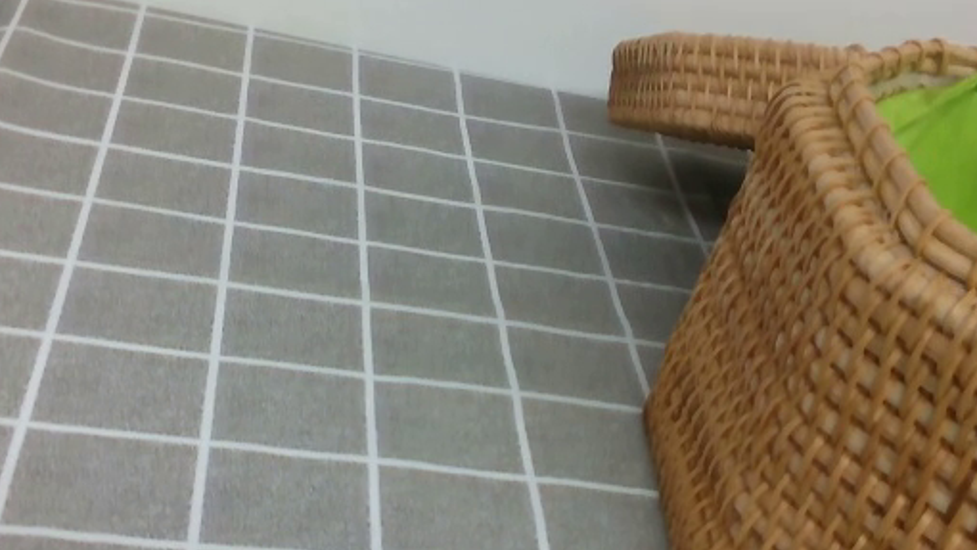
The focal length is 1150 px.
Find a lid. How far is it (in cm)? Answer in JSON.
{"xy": [705, 77], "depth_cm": 52.5}
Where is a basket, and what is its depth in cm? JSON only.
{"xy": [849, 432], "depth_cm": 32.7}
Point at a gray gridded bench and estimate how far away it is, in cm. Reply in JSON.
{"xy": [219, 414], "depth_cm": 40.9}
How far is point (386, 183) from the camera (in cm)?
56.9
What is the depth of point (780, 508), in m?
0.350
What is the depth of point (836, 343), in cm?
32.5
